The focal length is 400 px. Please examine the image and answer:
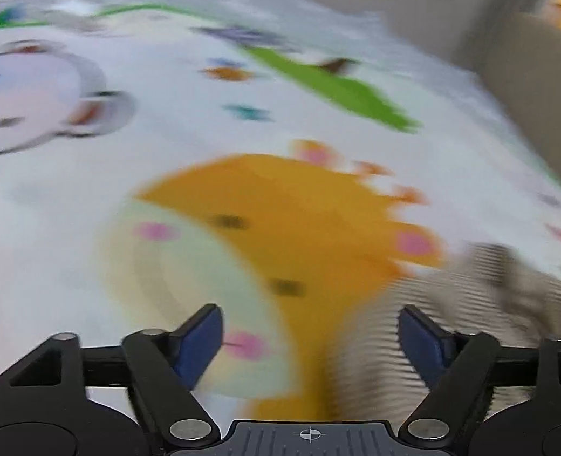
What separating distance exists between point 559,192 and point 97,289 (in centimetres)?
71.6

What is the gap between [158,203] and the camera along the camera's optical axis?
0.850 feet

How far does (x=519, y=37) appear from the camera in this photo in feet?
3.372

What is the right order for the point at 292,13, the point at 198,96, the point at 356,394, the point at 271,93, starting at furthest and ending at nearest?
1. the point at 292,13
2. the point at 271,93
3. the point at 198,96
4. the point at 356,394

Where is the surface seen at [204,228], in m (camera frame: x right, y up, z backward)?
(-0.050, 0.000, -0.258)

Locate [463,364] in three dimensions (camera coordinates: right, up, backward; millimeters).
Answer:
(41, -31, -80)

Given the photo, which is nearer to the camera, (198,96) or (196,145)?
(196,145)

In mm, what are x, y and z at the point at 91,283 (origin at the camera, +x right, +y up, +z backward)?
(-102, -30, -198)

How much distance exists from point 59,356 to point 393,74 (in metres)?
0.782

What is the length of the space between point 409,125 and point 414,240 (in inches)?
10.94

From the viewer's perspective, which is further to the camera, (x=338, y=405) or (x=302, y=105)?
(x=302, y=105)

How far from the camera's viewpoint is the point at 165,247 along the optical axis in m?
0.235

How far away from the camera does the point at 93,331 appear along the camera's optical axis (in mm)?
179

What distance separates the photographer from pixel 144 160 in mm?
285

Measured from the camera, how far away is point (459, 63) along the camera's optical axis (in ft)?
6.065

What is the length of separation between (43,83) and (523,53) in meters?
1.248

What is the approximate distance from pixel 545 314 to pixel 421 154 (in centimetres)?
28.2

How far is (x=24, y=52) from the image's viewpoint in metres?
0.333

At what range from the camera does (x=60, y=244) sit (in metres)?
0.207

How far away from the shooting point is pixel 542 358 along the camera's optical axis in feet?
0.248

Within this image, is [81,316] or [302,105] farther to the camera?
[302,105]

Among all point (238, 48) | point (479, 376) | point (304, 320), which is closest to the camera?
point (479, 376)

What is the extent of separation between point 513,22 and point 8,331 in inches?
59.82
